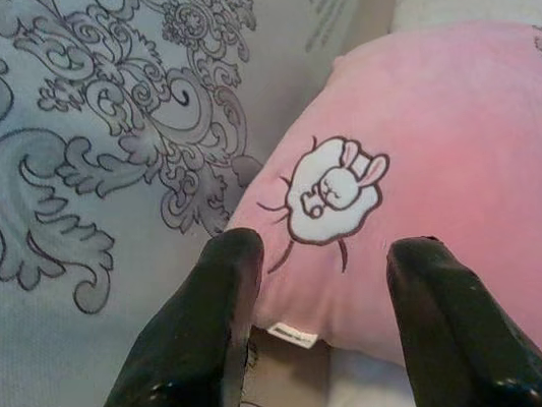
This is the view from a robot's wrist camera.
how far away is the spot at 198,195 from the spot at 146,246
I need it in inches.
2.5 inches.
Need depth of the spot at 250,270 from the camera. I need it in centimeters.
9.1 centimeters.
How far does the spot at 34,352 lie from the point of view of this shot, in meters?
0.193 meters.
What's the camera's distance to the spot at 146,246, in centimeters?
26.0 centimeters.
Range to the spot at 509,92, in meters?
0.274 meters.
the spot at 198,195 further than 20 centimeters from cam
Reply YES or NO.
YES.
